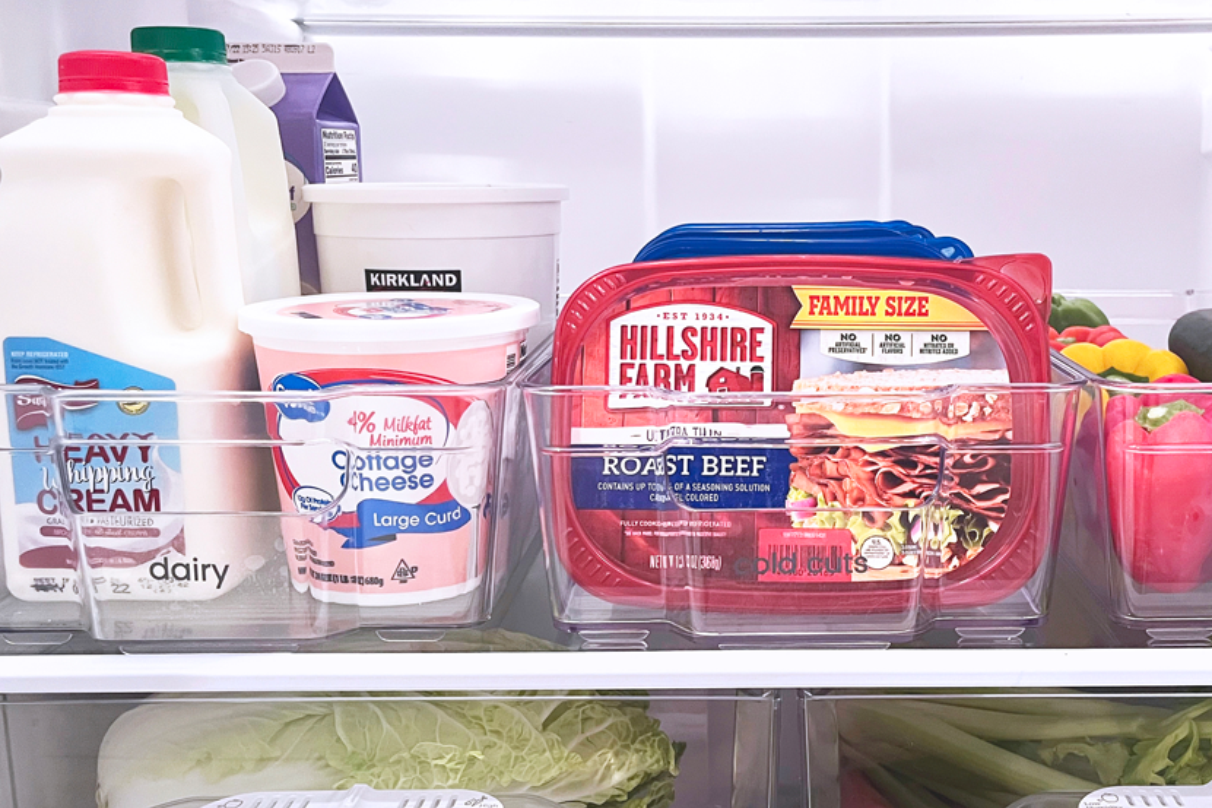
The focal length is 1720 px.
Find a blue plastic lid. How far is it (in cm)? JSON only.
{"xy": [803, 241], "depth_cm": 76.3}
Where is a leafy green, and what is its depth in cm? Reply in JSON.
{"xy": [387, 757], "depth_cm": 78.3}
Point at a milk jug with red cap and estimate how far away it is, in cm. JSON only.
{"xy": [120, 336], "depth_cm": 71.1}
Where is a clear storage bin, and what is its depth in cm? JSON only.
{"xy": [221, 510], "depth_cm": 72.6}
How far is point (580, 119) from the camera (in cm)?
107.7
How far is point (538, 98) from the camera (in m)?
1.075
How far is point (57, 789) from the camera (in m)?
0.804
